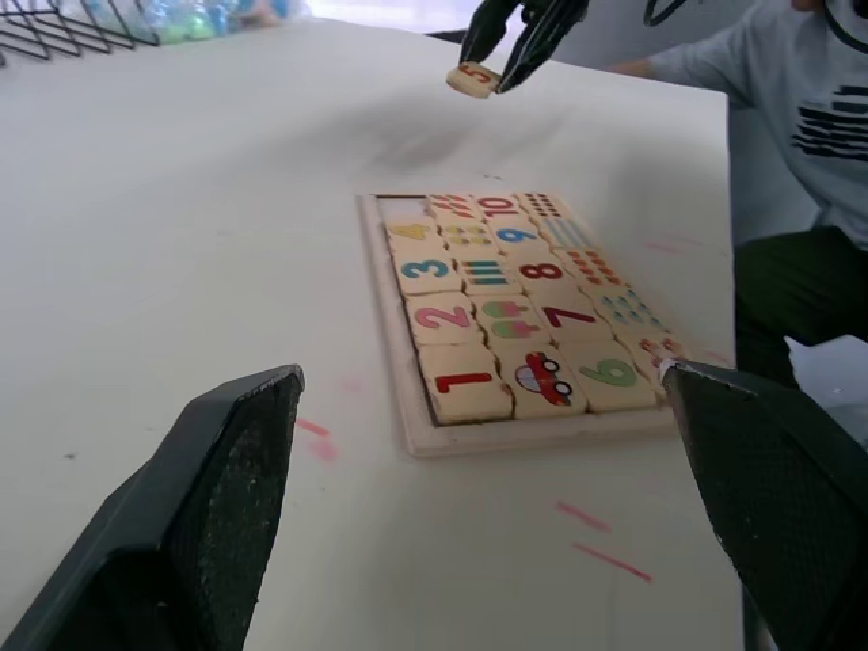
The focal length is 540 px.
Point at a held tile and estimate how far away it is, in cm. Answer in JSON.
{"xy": [474, 79], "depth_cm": 32.5}
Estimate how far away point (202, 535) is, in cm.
6.1
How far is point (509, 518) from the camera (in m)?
0.15
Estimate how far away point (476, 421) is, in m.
0.18
